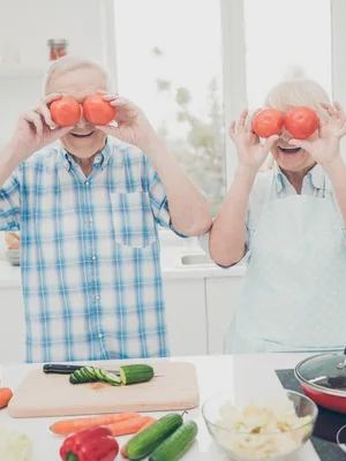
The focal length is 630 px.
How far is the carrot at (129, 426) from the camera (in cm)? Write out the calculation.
Opposite edges: (107, 428), (148, 416)
Actual span ~ 7.6 cm
Apparent span = sqrt((148 - 107)**2 + (428 - 416)**2) = 43 px
Depth = focal length * actual span / apparent span = 630 * 7.6 / 43 = 111.3 cm
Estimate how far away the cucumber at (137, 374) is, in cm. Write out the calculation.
Opposite edges: (119, 376), (154, 371)
Actual span ~ 7.5 cm
Apparent span = sqrt((154 - 119)**2 + (376 - 371)**2) = 35 px
Depth = focal length * actual span / apparent span = 630 * 7.5 / 35 = 135.0 cm
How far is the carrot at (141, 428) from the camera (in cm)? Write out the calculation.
Opposite edges: (152, 417), (121, 456)
Actual span ~ 9.0 cm
Apparent span = sqrt((152 - 121)**2 + (456 - 417)**2) = 50 px
Depth = focal length * actual span / apparent span = 630 * 9.0 / 50 = 113.4 cm
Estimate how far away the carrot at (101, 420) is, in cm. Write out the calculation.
Opposite edges: (54, 433), (137, 413)
Actual span ~ 15.8 cm
Apparent span = sqrt((137 - 54)**2 + (433 - 413)**2) = 85 px
Depth = focal length * actual span / apparent span = 630 * 15.8 / 85 = 117.1 cm
